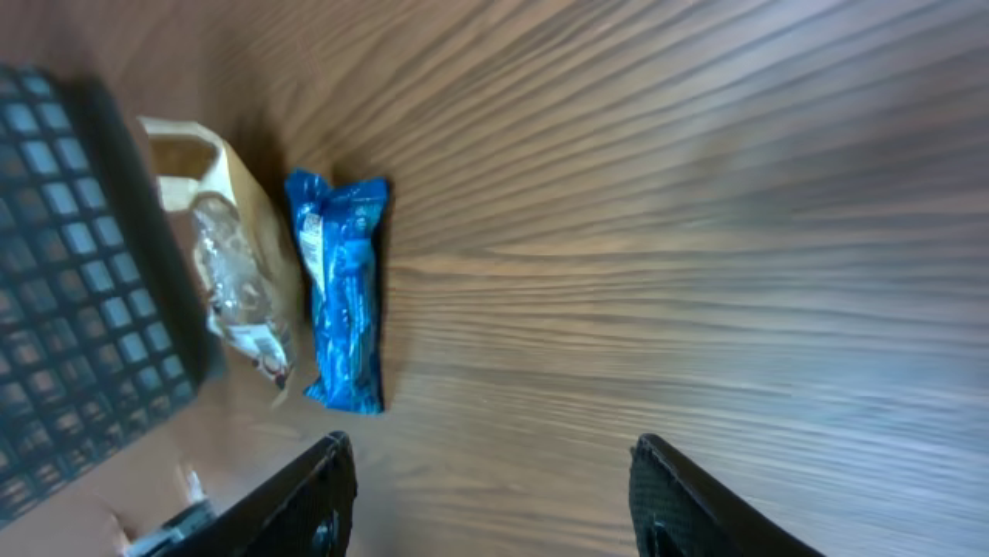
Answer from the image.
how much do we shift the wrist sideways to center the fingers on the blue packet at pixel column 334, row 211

3.5 in to the left.

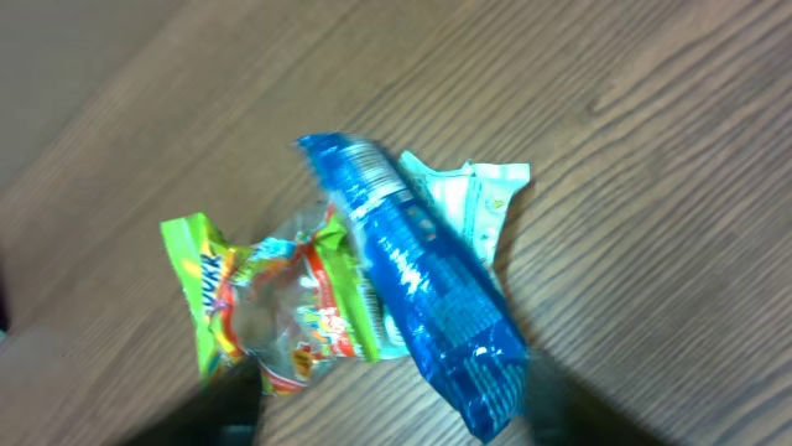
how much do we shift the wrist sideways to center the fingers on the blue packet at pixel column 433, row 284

0.8 in to the right.

